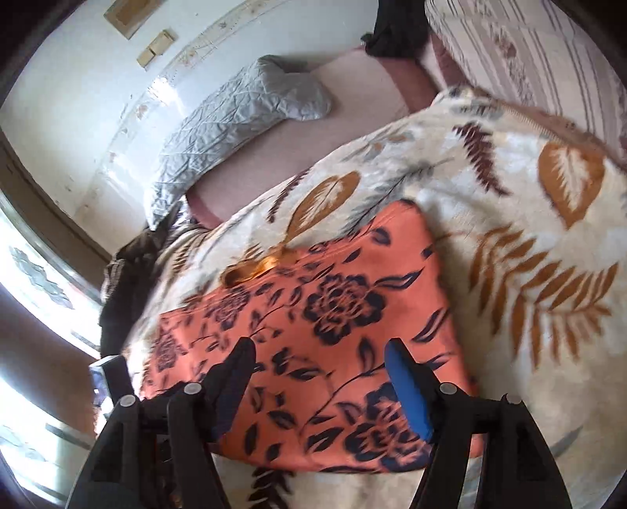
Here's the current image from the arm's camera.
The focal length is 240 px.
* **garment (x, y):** x=333, y=313
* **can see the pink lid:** no
